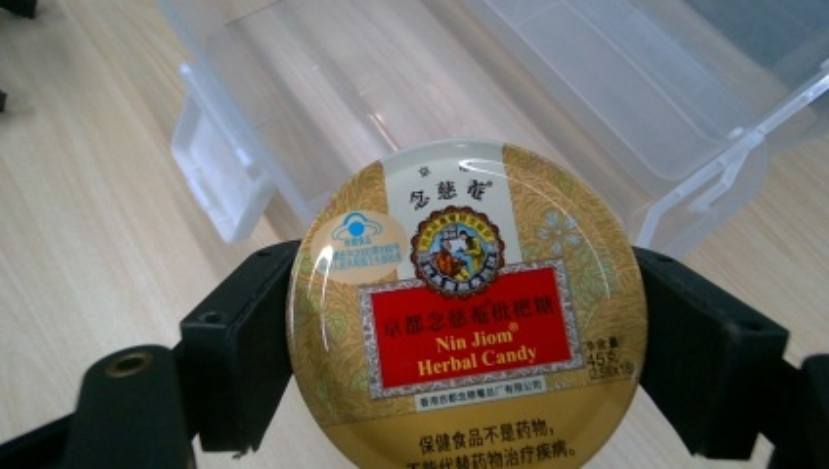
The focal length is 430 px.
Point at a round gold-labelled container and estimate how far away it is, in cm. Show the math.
Pixel: (468, 315)
Opposite edges: (290, 304), (644, 304)
Size in pixels = 644 - 290 = 354 px
Real size ≈ 6.6 cm
Depth = focal length * real size / size in pixels = 430 * 6.6 / 354 = 8.0 cm
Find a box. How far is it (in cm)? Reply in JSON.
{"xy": [654, 90], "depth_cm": 32.4}
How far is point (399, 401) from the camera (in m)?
0.076
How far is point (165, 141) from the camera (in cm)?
28.5
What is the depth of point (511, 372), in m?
0.076
